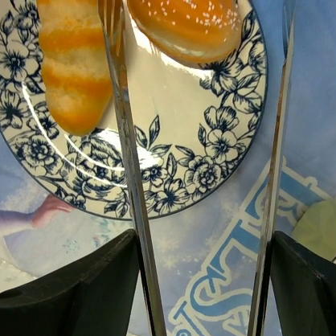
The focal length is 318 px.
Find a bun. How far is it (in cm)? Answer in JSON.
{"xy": [186, 24], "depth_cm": 19.5}
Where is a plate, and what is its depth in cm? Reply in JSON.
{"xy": [190, 173], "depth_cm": 25.9}
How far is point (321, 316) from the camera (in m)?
0.08
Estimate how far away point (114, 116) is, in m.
0.26
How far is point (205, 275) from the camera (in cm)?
29.0
